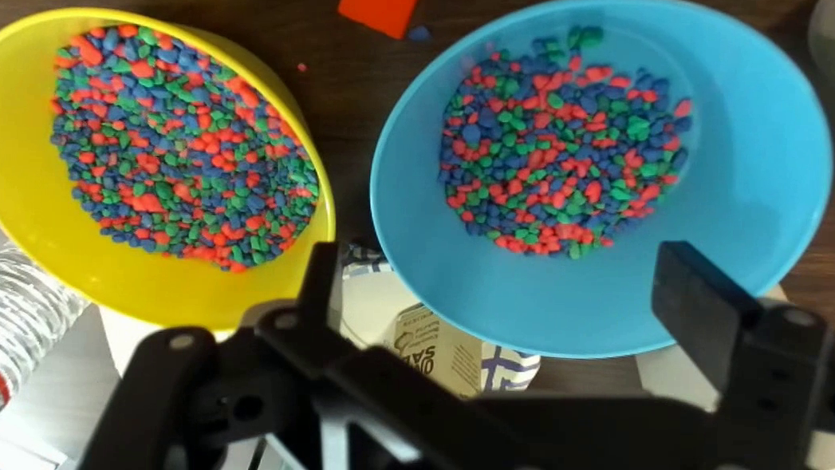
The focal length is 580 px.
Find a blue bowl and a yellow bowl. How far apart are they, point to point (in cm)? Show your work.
Blue bowl: pixel (749, 120), depth ≈ 22.9 cm
Yellow bowl: pixel (12, 115), depth ≈ 28.1 cm
Offset in the image plane ≈ 32.2 cm
Depth offset = 28.1 - 22.9 = 5.2 cm
Total distance = √(offset in the image plane² + depth offset²) = √(32.2² + 5.2²) = 32.6 cm
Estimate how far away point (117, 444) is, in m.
0.08
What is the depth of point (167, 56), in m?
0.27
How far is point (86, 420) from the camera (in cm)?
52.3
